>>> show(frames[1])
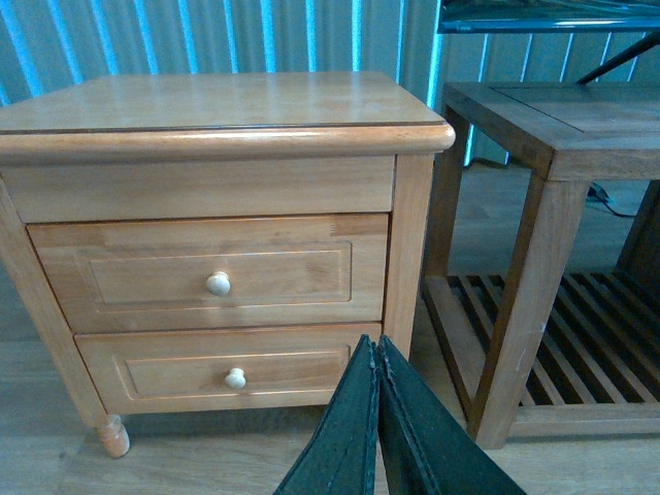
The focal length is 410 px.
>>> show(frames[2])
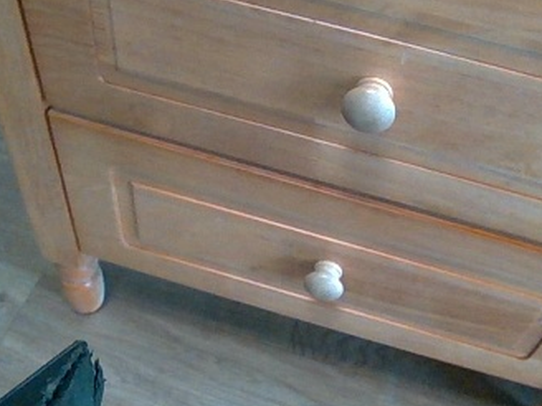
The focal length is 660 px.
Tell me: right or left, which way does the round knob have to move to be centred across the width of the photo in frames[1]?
right
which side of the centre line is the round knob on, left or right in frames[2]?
right
